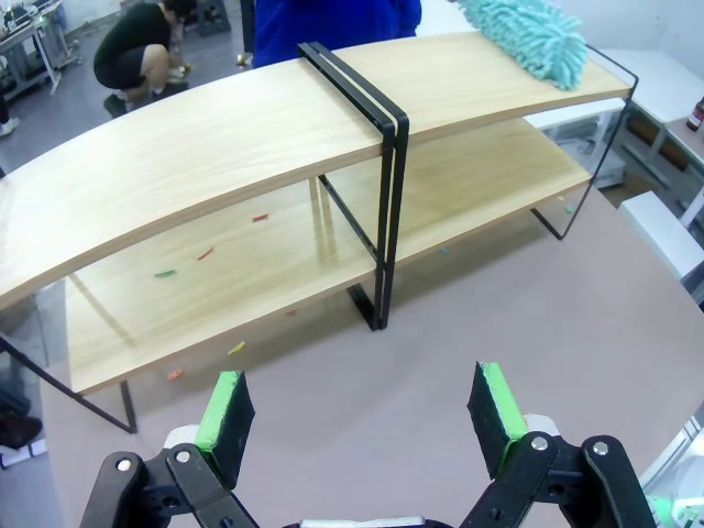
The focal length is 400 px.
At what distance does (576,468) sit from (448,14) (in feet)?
5.581

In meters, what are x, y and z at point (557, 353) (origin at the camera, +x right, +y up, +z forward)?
(0.325, -0.133, 0.567)

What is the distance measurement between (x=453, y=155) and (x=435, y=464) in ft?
1.480

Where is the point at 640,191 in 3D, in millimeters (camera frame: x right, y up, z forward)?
(1758, 474, 1952)

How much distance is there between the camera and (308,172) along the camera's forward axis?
1.020 feet

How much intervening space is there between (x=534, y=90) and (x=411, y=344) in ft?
1.272

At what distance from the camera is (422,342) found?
0.585 metres

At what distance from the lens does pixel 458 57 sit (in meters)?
0.420

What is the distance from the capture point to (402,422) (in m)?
0.516

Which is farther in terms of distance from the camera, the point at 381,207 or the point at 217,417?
the point at 381,207

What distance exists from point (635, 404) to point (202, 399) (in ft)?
2.227

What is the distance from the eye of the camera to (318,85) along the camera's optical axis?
38.0 centimetres

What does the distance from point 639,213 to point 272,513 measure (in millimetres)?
1593

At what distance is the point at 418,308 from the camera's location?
24.29 inches

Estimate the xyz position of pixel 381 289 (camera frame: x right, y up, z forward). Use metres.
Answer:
(0.036, -0.025, 0.497)

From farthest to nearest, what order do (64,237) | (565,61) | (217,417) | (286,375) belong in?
(286,375)
(565,61)
(64,237)
(217,417)

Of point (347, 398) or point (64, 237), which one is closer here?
point (64, 237)

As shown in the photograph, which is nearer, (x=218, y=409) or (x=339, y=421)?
(x=218, y=409)

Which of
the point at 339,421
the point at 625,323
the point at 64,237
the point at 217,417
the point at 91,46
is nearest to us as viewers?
the point at 217,417

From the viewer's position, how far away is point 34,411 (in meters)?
1.251

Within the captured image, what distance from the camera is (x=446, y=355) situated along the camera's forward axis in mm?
572

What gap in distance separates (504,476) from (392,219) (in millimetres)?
328

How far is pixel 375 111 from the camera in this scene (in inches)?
12.65
